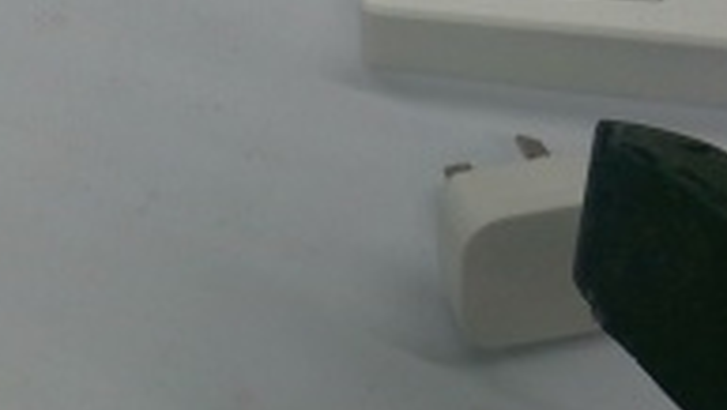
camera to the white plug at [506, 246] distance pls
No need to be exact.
From the lens, the white plug at [506, 246] is about 16 cm away.
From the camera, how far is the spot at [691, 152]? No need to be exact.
The spot at [691, 152] is at a depth of 9 cm.
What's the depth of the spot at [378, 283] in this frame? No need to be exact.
The spot at [378, 283] sits 19 cm from the camera.
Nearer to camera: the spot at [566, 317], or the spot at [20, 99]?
In this photo, of the spot at [566, 317] and the spot at [20, 99], the one closer to the camera is the spot at [566, 317].
